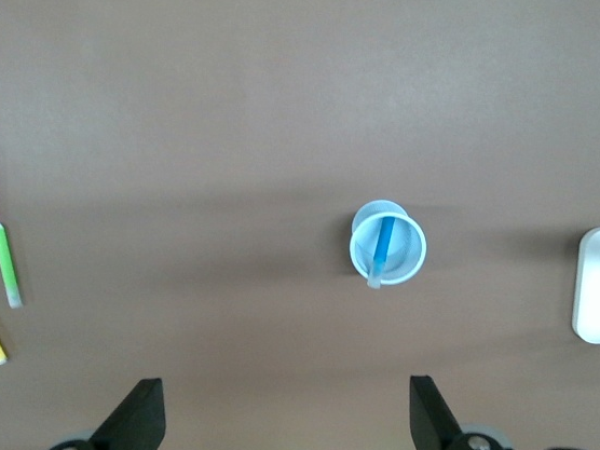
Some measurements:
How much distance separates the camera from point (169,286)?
approximately 25.2 inches
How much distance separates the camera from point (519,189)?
approximately 21.9 inches
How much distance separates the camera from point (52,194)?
approximately 24.7 inches
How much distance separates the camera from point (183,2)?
approximately 21.8 inches
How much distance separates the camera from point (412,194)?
approximately 22.6 inches
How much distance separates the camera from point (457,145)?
approximately 21.8 inches
